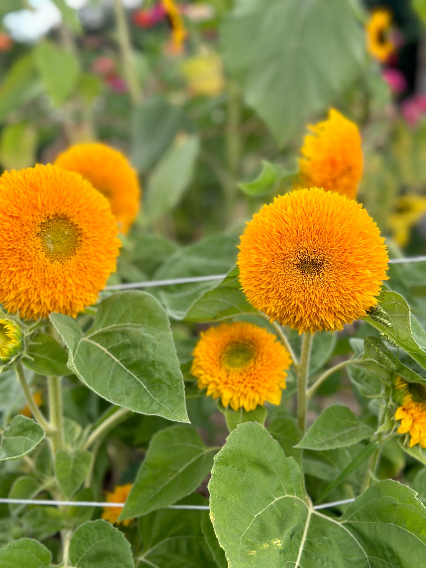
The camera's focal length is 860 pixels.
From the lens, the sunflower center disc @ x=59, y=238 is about 70.8 centimeters away.
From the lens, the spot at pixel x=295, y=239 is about 65.5 centimeters away.
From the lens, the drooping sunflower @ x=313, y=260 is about 65.4 centimeters away.
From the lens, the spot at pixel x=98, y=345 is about 74.1 centimeters away.
